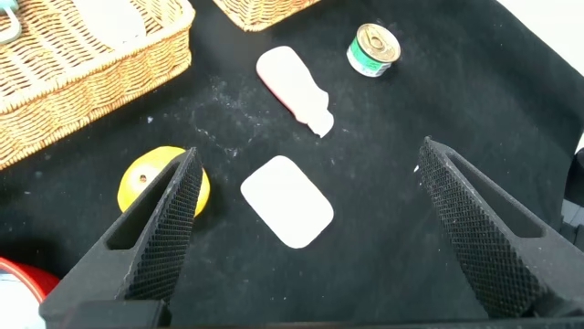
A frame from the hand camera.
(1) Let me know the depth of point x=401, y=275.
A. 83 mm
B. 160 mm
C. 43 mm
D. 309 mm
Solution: D.
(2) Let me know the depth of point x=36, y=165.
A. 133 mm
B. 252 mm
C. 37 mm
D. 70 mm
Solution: B.
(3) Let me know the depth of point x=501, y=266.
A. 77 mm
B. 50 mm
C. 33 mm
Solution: A.
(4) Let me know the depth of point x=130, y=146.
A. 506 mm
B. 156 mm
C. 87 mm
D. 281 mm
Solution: D.
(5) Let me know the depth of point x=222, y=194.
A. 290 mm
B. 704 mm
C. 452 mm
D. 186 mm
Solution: A.
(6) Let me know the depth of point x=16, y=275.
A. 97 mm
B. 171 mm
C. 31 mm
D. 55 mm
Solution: B.
